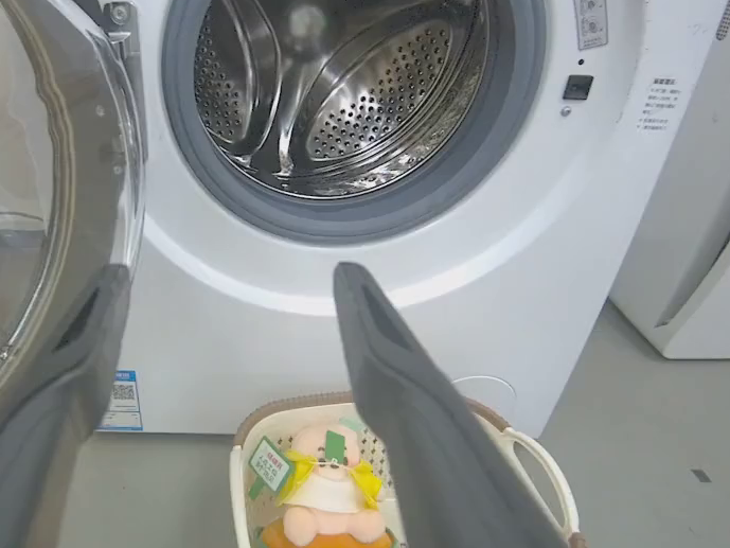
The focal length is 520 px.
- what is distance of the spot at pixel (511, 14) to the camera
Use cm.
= 46.3
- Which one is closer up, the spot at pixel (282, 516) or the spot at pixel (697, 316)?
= spot at pixel (282, 516)
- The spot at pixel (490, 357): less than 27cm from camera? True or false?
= False.
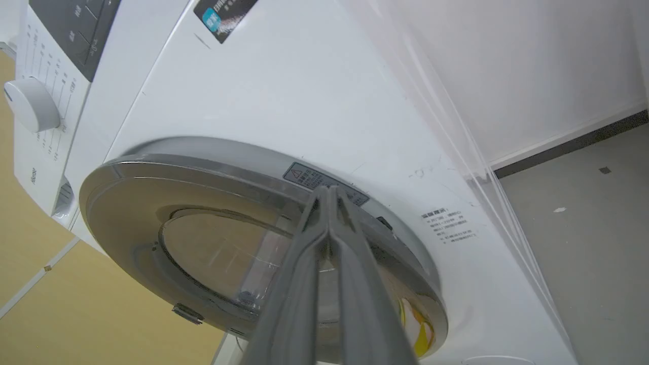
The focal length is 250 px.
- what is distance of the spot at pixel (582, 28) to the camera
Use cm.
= 48.2
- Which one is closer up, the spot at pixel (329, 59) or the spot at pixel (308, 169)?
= spot at pixel (329, 59)
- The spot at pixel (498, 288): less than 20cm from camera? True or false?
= False.
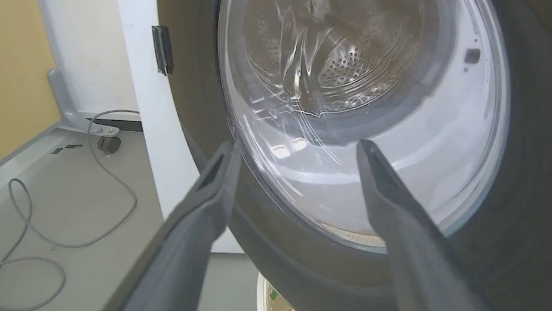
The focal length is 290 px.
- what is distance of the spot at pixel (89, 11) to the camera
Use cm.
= 88.3
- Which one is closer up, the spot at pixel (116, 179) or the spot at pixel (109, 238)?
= spot at pixel (109, 238)
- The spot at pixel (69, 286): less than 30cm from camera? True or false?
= False.
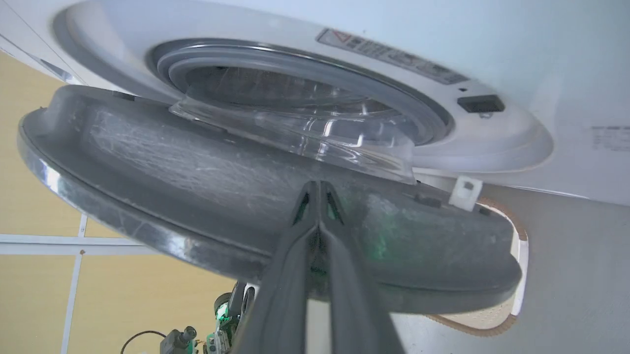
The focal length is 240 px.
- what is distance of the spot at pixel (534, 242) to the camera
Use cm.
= 46.2
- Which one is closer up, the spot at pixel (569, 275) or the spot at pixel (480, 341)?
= spot at pixel (569, 275)
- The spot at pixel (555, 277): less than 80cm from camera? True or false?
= True.
